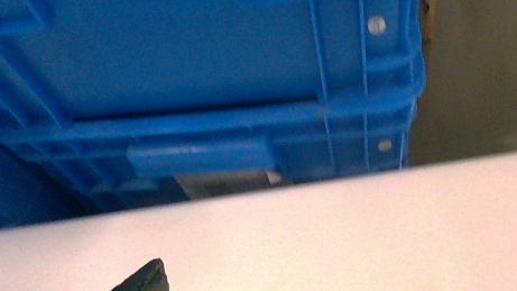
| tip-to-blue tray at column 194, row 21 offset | 8 centimetres left, then 2 centimetres up, then 18 centimetres forward |
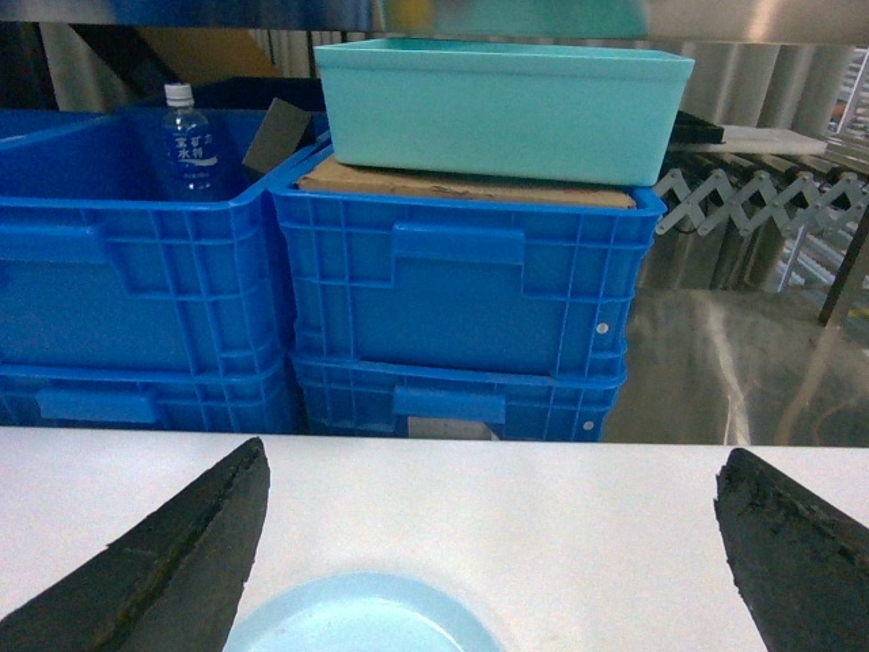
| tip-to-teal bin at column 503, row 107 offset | 3 centimetres right, then 1 centimetre up, then 42 centimetres forward |
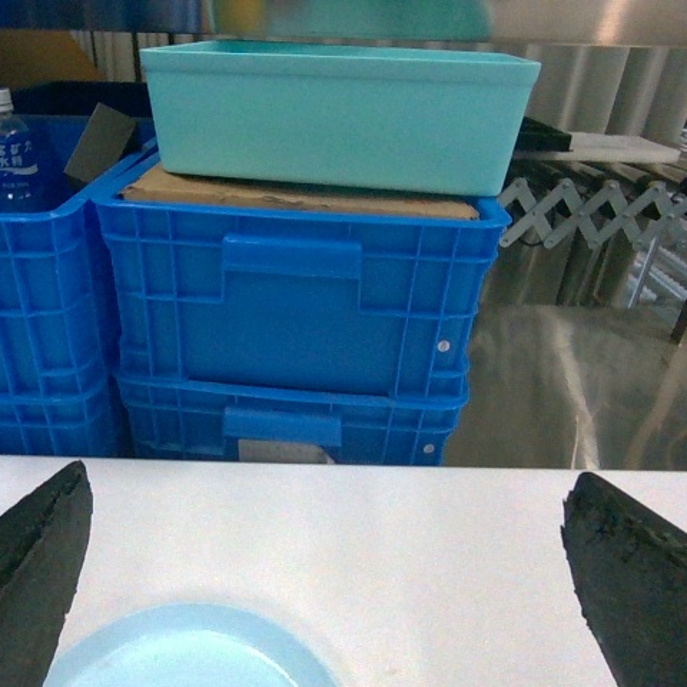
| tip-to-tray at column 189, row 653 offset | 6 centimetres left, then 26 centimetres down, then 13 centimetres forward |
